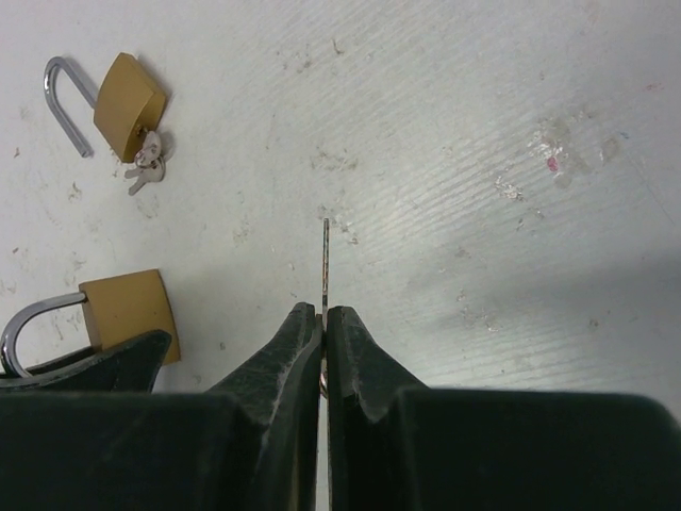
**Compared with point column 227, row 114, is point column 560, row 127 farther from the camera?**
no

**Of the two, point column 285, row 344 and point column 466, row 447, which is closest to the camera?**
That would be point column 466, row 447.

**Point column 63, row 82 or point column 602, row 383: which one is nearer the camera?**
Point column 602, row 383 is nearer the lens.

**How far is point column 94, row 359 from me, looking through this camera?**
Maybe 27.7cm.

**Judging from the image, how far is point column 602, row 383 from point column 227, row 114?**
23.7cm

